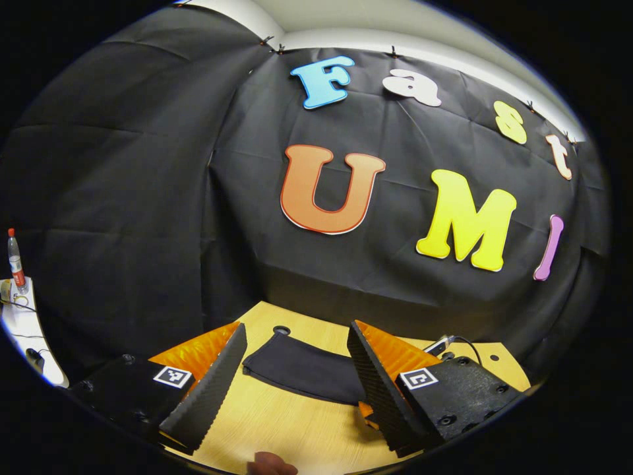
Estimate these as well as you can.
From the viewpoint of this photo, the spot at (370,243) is 58.2 cm away.
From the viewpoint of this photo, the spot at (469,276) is 52.3 cm away.
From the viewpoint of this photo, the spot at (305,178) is 61.5 cm away.
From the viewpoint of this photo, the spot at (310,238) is 61.7 cm away.
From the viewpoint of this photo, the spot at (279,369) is 38.1 cm away.
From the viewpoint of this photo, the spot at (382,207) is 57.1 cm away.
